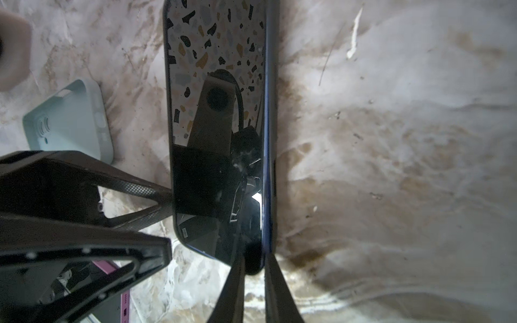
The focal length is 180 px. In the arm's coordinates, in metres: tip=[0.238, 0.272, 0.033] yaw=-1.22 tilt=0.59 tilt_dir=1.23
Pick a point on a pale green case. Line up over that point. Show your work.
Pale green case: at (70, 120)
Where the gripper would land: (255, 260)
Gap right in the image ≈ -0.215 m
Gap up in the image ≈ 0.080 m
Image right, in the arm's axes = (cos(yaw), sin(yaw)) = (cos(-1.22), sin(-1.22)) = (0.344, -0.939)
Image up, in the arm's axes = (-sin(yaw), cos(yaw)) = (0.939, 0.344)
Move = gap right × image right + gap up × image up = -0.215 × (0.344, -0.939) + 0.080 × (0.939, 0.344) = (0.001, 0.229) m
Target = tip + move = (0.238, 0.272) + (0.001, 0.229) = (0.239, 0.501) m
Length of the move = √(0.001² + 0.229²) = 0.229 m
Lined up already (within 0.02 m)? 0.229 ≥ 0.02, so no
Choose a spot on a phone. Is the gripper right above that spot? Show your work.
Phone: at (213, 42)
Where the gripper would land: (255, 260)
Gap right in the image ≈ -0.019 m
Gap up in the image ≈ 0.104 m
Image right, in the arm's axes = (cos(yaw), sin(yaw)) = (cos(-1.22), sin(-1.22)) = (0.344, -0.939)
Image up, in the arm's axes = (-sin(yaw), cos(yaw)) = (0.939, 0.344)
Move = gap right × image right + gap up × image up = -0.019 × (0.344, -0.939) + 0.104 × (0.939, 0.344) = (0.091, 0.054) m
Target = tip + move = (0.238, 0.272) + (0.091, 0.054) = (0.329, 0.326) m
Length of the move = √(0.091² + 0.054²) = 0.106 m
Lined up (within 0.02 m)? 0.106 ≥ 0.02, so no
